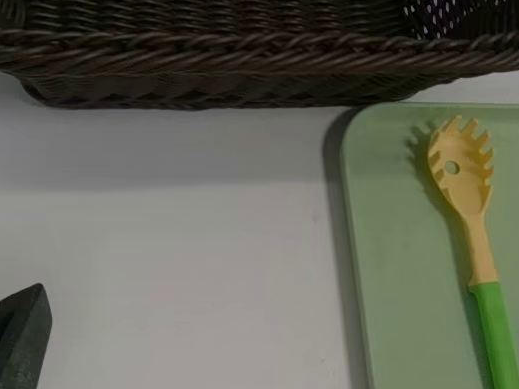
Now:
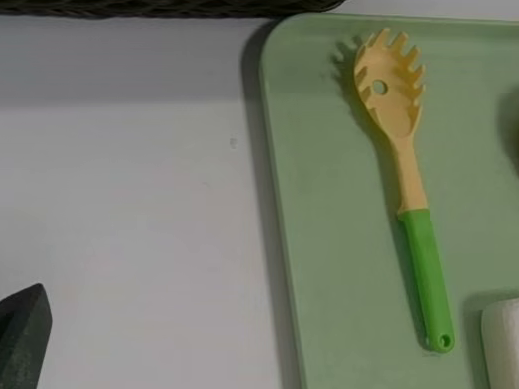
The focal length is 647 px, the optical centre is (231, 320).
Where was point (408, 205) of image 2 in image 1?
[479, 278]
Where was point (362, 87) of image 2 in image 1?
[436, 169]
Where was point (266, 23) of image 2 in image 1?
[347, 111]
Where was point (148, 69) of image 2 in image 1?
[240, 154]
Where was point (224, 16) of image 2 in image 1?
[309, 106]
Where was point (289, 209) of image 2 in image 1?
[366, 281]
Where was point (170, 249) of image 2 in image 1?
[257, 316]
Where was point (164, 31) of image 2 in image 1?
[254, 120]
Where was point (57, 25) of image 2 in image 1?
[161, 116]
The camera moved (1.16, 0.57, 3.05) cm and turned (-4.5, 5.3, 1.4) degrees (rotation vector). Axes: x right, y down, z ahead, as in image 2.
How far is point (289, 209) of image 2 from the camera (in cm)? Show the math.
Match in image 1: (366, 281)
Lens distortion: small
Corrected for the turn = (366, 281) rotated by (4.5, -5.3, -1.4) degrees = (304, 228)
Shift in y = 228 - 209 = 19 px
Pixels from centre = 228 - 320 = -92 px
Depth = (focal length × move down - pixels from centre × move ahead) / shift = (647 × 0.57 - (-92) × 3.05) / 19 = (368.79 - (-280.6)) / 19 = 649.39 / 19 = 34.2 cm
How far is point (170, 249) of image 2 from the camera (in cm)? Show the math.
Match in image 1: (257, 316)
Lens distortion: small
Corrected for the turn = (257, 316) rotated by (4.5, -5.3, -1.4) degrees = (196, 265)
Shift in x = 196 - 170 = 26 px
Pixels from centre = 196 - 231 = -35 px
Depth = (focal length × move right - pixels from centre × move ahead) / shift = (647 × 1.16 - (-35) × 3.05) / 26 = (750.52 - (-106.75)) / 26 = 857.27 / 26 = 33.0 cm
